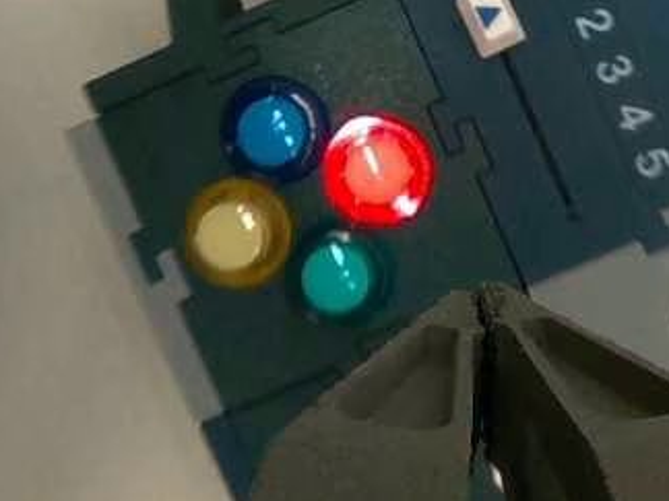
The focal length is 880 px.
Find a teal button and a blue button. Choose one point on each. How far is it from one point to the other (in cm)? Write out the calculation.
Teal button: at (339, 264), depth ≈ 25.9 cm
Blue button: at (271, 132), depth ≈ 25.8 cm
Gap across the image ≈ 4.4 cm
Depth gap = 25.9 - 25.8 = 0.1 cm
Distance = √(gap across the image² + depth gap²) = √(4.4² + 0.1²) = 4.4 cm
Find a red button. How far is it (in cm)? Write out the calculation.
Pixel: (376, 153)
Opposite edges: (323, 171), (434, 171)
Span in the image = 434 - 323 = 111 px
True span ≈ 3.3 cm
Depth = focal length × true span / span in the image = 880 × 3.3 / 111 = 26.2 cm
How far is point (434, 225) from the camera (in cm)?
26.6
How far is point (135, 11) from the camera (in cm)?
35.4
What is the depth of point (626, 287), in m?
0.265
